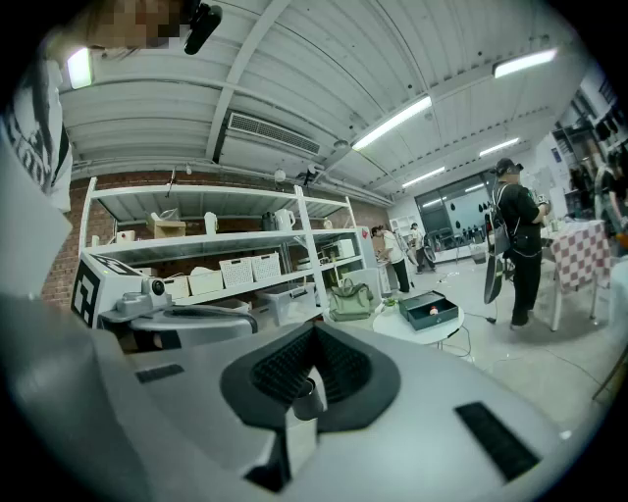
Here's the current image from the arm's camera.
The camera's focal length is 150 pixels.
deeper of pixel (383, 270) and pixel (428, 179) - Pixel (428, 179).
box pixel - (430, 306)
